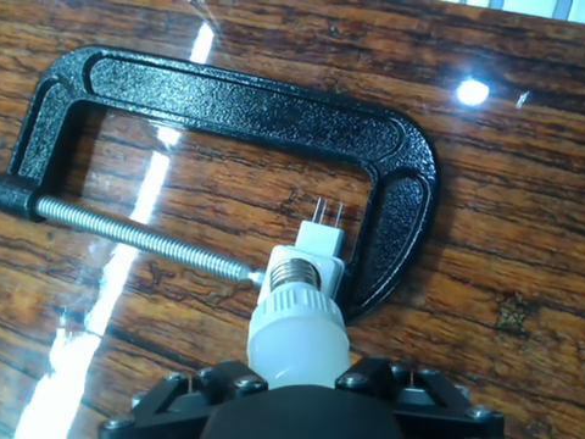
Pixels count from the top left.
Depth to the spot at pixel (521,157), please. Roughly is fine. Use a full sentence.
Measured from the camera, the spot at pixel (521,157) is 33 centimetres away.

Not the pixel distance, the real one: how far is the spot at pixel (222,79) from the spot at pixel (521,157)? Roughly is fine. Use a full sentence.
The estimated distance from the spot at pixel (521,157) to the spot at pixel (222,79) is 20 centimetres.

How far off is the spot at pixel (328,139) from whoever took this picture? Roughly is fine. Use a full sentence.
The camera sees the spot at pixel (328,139) at a depth of 35 centimetres.

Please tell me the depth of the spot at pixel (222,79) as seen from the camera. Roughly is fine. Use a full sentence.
Seen from the camera, the spot at pixel (222,79) lies at a depth of 37 centimetres.

